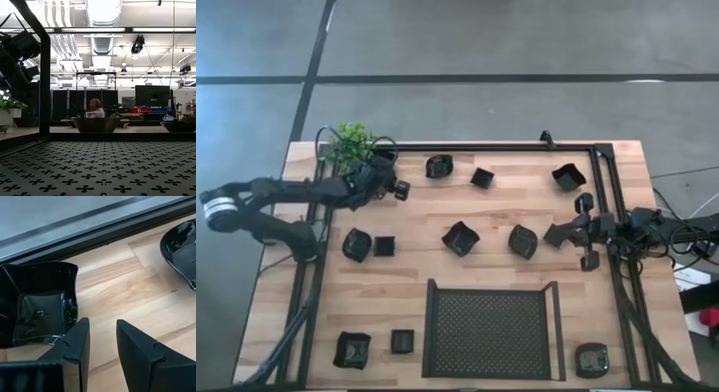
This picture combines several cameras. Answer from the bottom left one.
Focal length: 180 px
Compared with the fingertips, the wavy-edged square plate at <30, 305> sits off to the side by 8 cm left.
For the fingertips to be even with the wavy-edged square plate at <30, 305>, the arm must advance 9 cm.
